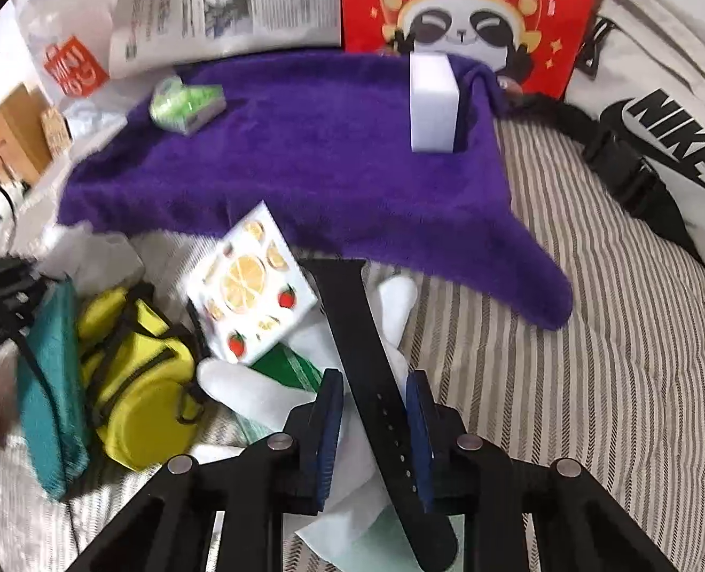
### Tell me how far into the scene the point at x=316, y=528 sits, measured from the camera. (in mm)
94

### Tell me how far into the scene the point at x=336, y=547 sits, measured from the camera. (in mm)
92

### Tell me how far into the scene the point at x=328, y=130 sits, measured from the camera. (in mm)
237

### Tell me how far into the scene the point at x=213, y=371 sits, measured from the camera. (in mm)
124

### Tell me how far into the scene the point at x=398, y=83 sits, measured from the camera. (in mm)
261

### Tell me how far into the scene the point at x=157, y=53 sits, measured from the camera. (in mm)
246

